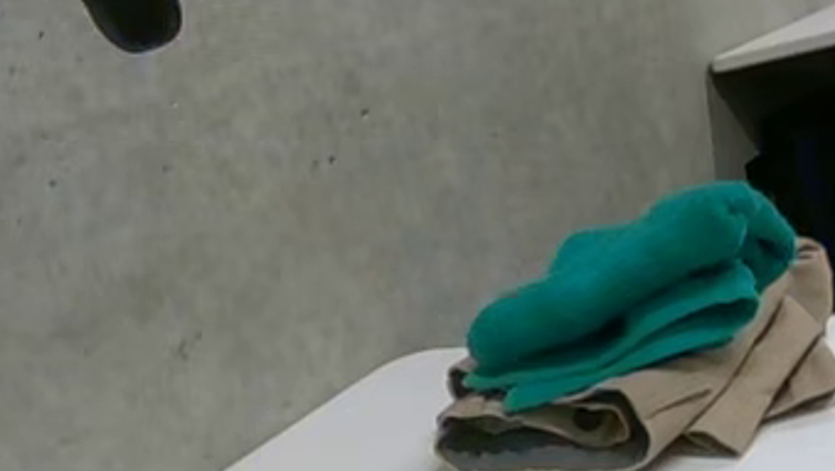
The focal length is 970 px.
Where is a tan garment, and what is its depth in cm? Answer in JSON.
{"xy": [710, 395], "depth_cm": 57.9}
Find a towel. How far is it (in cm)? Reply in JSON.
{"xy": [651, 289], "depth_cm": 58.4}
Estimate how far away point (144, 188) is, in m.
0.765
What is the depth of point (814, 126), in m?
1.807
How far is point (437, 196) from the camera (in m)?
1.074
